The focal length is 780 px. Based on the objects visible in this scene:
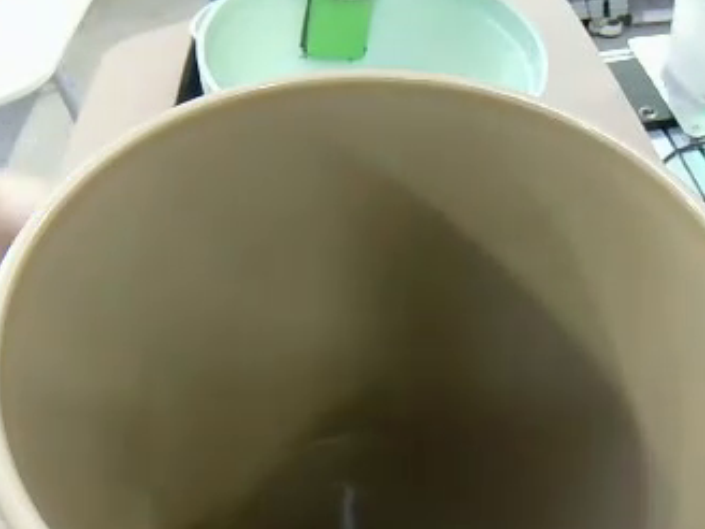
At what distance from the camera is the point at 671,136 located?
0.895m

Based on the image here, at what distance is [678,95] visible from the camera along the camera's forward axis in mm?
927

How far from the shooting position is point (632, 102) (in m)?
0.937

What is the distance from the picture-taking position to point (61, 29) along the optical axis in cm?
120.6
